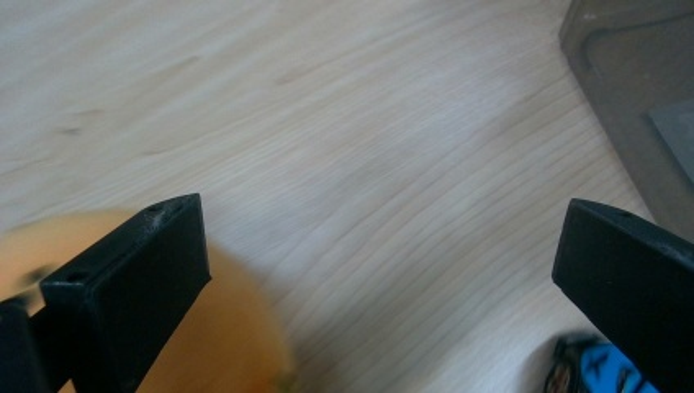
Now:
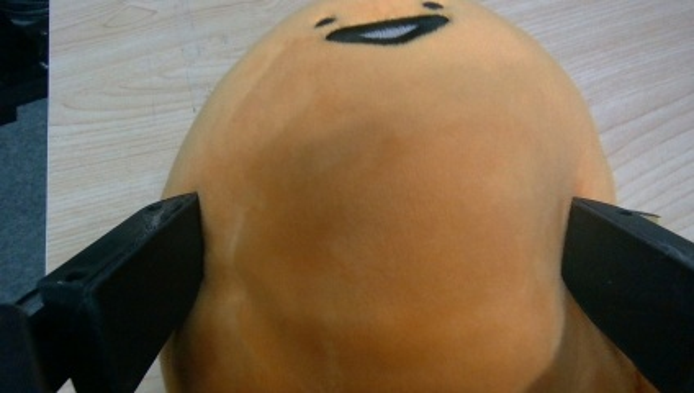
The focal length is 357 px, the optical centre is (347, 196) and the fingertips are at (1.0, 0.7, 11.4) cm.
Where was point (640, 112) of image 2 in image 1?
[383, 202]
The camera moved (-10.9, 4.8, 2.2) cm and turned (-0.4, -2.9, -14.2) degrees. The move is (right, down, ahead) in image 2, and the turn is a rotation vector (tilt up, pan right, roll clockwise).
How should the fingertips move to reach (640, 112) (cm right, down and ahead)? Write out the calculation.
In image 1: (383, 202)
Lens distortion: small
With the camera's turn undone = (383, 202) rotated by (0.4, 2.9, 14.2) degrees = (399, 210)
Parallax in x = 399 - 640 = -241 px
Pixels from centre = 399 - 347 = 52 px
Depth = (focal length * move right - pixels from centre * move ahead) / parallax = (357 * (-10.9) - 52 * 2.2) / (-241) = (-3891.3 - 114.4) / (-241) = -4005.7 / (-241) = 16.6 cm
Right of the camera: about 13.8 cm
Down from the camera: about -4.0 cm
Offset = (right, down, depth) - fingertips = (13.8, -4.0, 16.6) - (1.0, 0.7, 11.4) = (12.8, -4.7, 5.2) cm
Would the fingertips close on that exact spot? no
